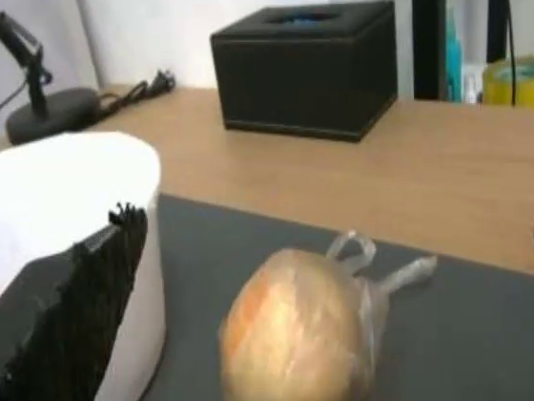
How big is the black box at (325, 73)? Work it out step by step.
Physical span: about 22.6 cm
Edges: (218, 80), (396, 69)
Span in the image = sqrt((396 - 218)^2 + (80 - 69)^2) = 178 px
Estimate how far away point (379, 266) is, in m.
0.356
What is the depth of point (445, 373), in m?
0.271
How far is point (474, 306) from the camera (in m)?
0.306
